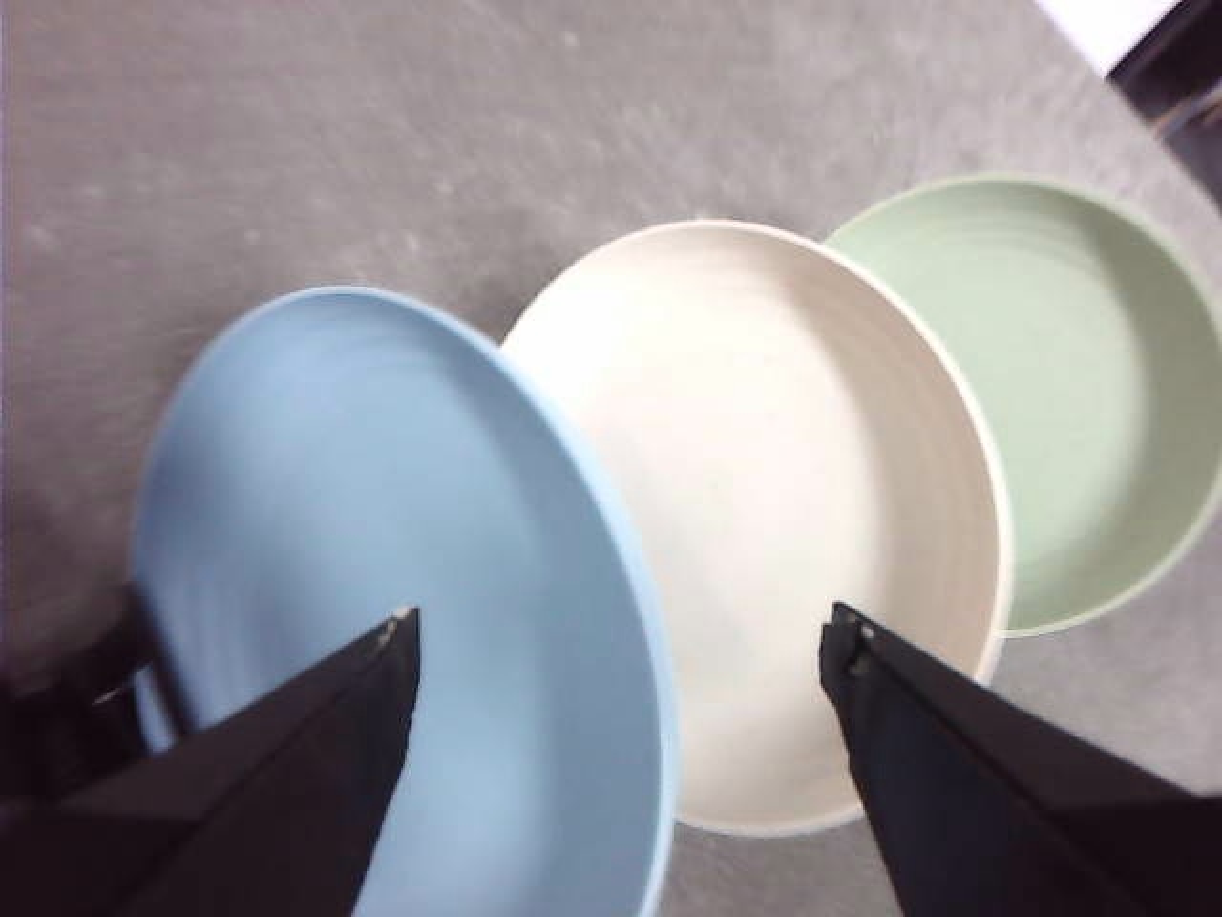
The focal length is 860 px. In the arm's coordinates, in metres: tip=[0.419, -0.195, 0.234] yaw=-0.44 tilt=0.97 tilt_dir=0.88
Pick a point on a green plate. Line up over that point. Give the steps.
Green plate: at (1072, 316)
Spot straight below the gripper: (457, 807)
Offset right in the image: about 0.240 m
Offset up in the image: about 0.209 m
Image right, in the arm's axes = (cos(yaw), sin(yaw)) = (cos(-0.44), sin(-0.44)) = (0.905, -0.426)
Image up, in the arm's axes = (-sin(yaw), cos(yaw)) = (0.426, 0.905)
Move = offset right * image right + offset up * image up = 0.240 * (0.905, -0.426) + 0.209 * (0.426, 0.905) = (0.306, 0.087) m
Goal = tip + move = (0.419, -0.195) + (0.306, 0.087) = (0.725, -0.108) m
Distance to move = sqrt(0.306^2 + 0.087^2) = 0.318 m
Lined up before moving (within 0.02 m)? 0.318 >= 0.02, so no
